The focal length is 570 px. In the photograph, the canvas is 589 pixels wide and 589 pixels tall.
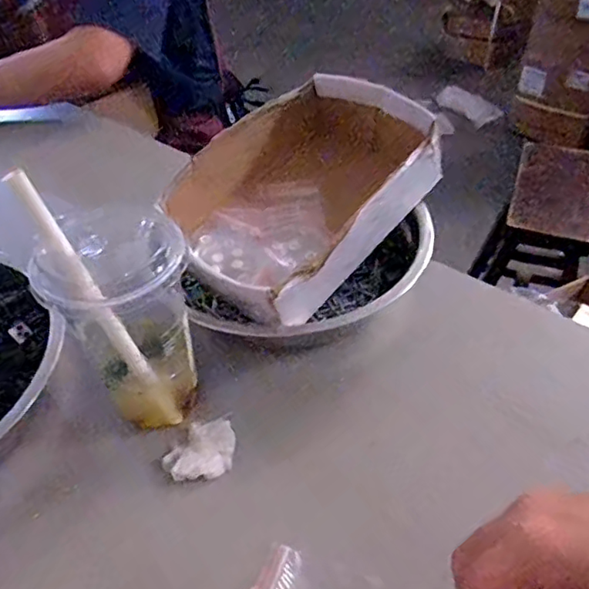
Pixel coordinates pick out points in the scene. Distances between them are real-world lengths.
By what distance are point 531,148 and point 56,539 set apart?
1.015 metres

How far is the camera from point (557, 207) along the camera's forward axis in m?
1.086

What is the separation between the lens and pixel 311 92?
54.7 cm

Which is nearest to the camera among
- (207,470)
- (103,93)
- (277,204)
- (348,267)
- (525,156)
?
(207,470)

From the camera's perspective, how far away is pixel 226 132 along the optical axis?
52.4 centimetres

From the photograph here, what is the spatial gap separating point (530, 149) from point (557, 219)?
0.470 ft

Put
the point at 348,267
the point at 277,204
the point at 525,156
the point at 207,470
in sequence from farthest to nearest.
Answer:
1. the point at 525,156
2. the point at 277,204
3. the point at 348,267
4. the point at 207,470

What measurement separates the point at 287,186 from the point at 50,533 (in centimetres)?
33.6

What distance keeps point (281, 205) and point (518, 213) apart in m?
0.771

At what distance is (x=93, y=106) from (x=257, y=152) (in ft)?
1.356

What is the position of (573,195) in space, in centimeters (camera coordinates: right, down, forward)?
(51.2, -18.2, 105.0)

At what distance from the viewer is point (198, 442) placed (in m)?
0.415

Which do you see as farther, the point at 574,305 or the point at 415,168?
the point at 574,305

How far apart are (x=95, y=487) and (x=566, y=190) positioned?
966 millimetres

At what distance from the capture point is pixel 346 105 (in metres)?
0.546

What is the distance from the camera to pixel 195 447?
414 millimetres

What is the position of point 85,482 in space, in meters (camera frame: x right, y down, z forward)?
(-0.153, 0.138, 0.420)

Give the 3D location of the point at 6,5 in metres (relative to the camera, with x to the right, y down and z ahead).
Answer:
(-0.388, -0.389, 0.770)

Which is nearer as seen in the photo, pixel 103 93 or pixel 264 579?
pixel 264 579

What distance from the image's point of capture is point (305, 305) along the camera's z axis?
46.3cm

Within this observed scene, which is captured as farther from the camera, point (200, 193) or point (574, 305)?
point (574, 305)

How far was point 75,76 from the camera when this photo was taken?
80.5 centimetres

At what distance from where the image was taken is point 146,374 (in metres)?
0.412
